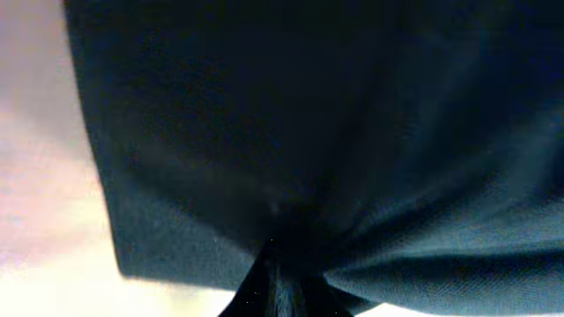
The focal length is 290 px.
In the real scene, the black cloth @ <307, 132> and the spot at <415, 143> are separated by 1.2 inches, point to point.
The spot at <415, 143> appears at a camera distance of 3.1 inches.
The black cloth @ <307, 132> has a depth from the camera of 2.9 inches.
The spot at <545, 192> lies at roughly 3.6 inches from the camera.
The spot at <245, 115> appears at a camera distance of 2.7 inches.
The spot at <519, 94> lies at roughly 2.8 inches from the camera.
